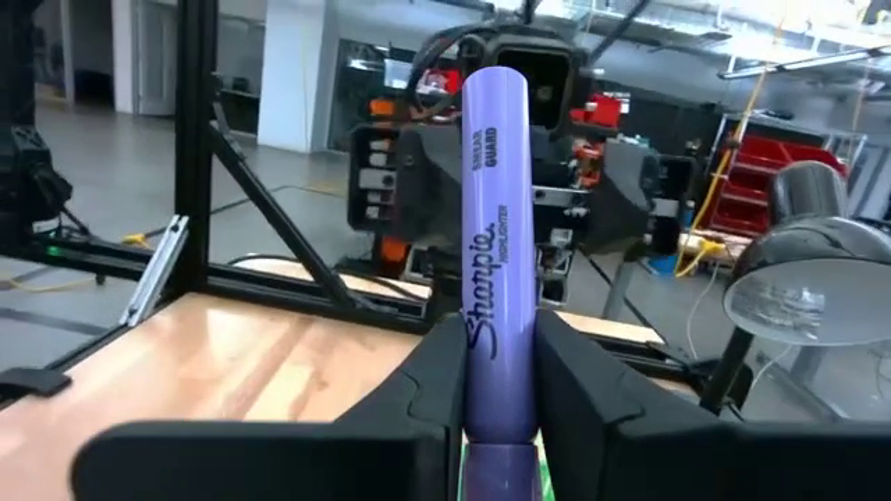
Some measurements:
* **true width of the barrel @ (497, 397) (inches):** 0.6
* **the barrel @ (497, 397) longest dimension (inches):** 3.4
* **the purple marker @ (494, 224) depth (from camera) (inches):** 4.1
